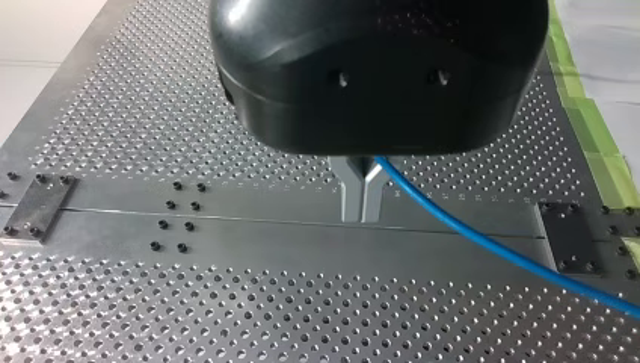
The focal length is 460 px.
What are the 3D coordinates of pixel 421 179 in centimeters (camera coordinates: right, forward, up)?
(12.5, 59.1, 2.1)

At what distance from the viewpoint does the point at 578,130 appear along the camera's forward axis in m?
0.65

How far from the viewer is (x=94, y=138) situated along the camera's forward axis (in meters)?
0.63

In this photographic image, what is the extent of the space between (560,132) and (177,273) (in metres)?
0.54

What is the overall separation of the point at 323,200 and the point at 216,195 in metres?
0.13

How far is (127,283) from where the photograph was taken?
49.0 centimetres

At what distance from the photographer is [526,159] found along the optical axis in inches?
24.25

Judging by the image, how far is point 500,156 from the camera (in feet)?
2.03

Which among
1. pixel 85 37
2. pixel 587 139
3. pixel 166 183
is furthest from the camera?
pixel 85 37

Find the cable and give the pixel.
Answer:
(467, 230)

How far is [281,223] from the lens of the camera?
0.54m

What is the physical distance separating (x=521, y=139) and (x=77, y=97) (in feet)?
2.12

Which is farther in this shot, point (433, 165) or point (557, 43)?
point (557, 43)

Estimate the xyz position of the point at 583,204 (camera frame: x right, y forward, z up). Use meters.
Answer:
(0.318, 0.567, -0.011)

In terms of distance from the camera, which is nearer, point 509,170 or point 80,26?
point 509,170

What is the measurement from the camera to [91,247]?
0.52 metres

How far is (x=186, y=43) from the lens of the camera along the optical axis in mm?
782

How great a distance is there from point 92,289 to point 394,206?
35.0cm
